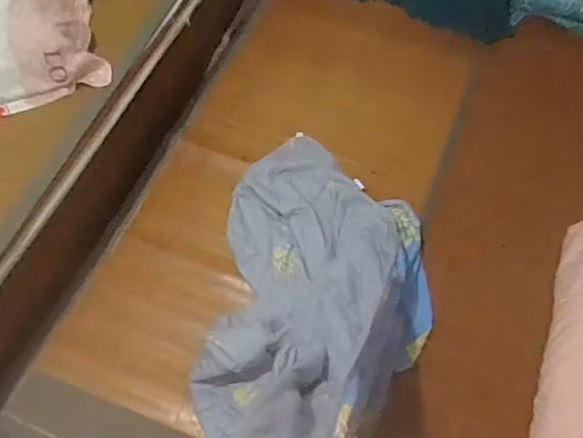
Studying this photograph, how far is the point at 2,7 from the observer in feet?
3.991

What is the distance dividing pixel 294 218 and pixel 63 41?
0.660 m

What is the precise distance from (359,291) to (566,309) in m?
0.452

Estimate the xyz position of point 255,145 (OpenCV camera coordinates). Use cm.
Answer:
(-10.4, -21.8, 163.1)

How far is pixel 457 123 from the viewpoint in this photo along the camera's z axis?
1.528 m

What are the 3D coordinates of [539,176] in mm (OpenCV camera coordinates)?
(651, -112, 1428)

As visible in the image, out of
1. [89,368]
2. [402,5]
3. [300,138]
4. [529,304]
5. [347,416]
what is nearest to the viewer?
[347,416]

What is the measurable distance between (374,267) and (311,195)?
0.268 metres

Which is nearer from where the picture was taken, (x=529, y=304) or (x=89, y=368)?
(x=89, y=368)

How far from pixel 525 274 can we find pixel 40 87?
3.993 ft

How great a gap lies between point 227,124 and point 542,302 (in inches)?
38.87

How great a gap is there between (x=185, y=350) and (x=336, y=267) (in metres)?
0.390

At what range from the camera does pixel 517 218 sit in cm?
143.4

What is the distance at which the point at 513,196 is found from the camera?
1454mm

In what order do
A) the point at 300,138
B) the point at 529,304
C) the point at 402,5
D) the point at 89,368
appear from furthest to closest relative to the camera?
the point at 402,5 > the point at 300,138 > the point at 529,304 > the point at 89,368

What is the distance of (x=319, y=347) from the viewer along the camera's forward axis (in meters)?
1.136

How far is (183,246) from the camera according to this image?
1394 millimetres

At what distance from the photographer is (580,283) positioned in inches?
46.61

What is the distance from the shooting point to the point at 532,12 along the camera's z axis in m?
1.645

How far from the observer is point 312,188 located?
1400 mm

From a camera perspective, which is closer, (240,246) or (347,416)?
(347,416)

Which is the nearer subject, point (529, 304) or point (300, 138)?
point (529, 304)

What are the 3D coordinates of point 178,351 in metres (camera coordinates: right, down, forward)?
(-0.253, 0.296, 1.278)
